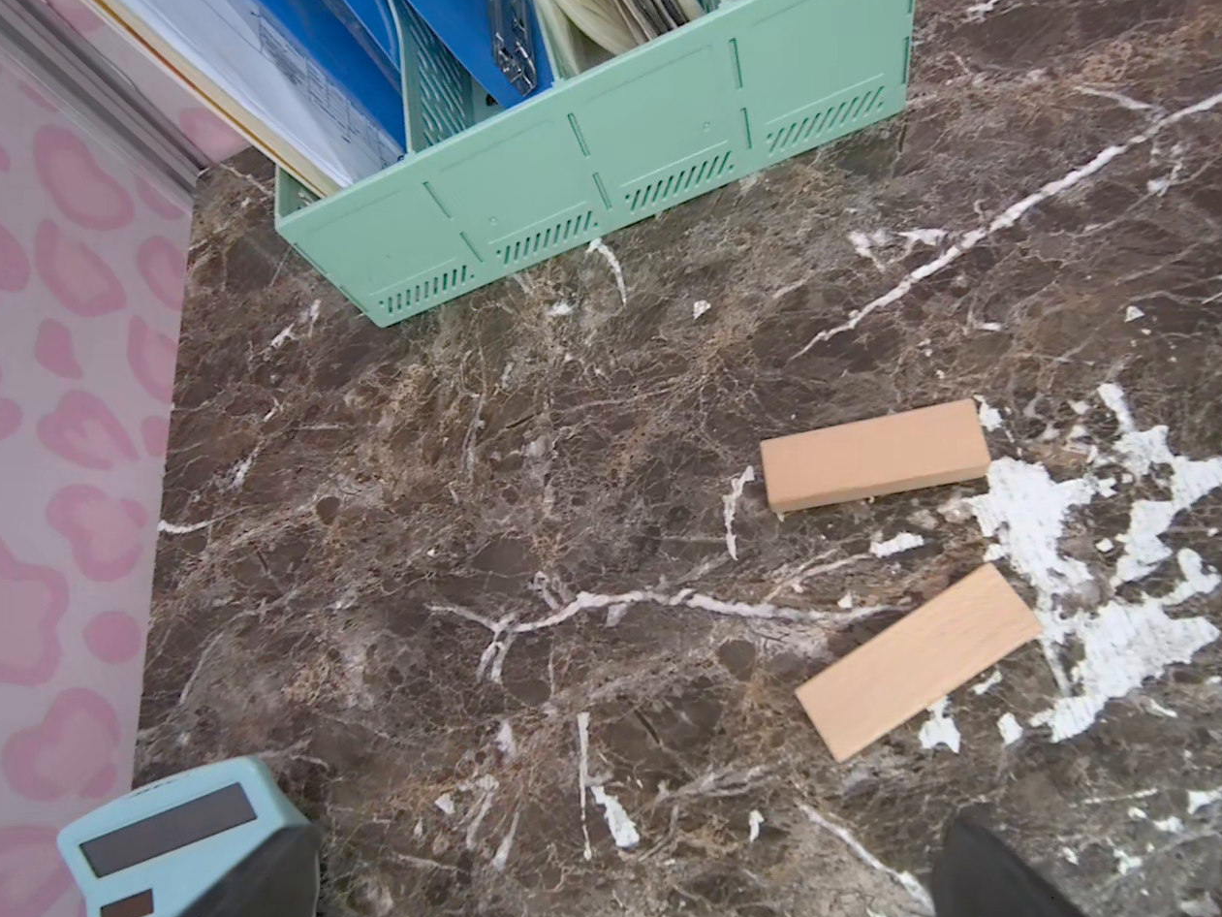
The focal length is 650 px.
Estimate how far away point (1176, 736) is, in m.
0.229
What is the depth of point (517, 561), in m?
0.333
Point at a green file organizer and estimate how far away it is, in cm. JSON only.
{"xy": [784, 71], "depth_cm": 31.2}
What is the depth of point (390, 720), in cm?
32.6
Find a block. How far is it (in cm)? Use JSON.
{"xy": [971, 624], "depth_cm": 24.6}
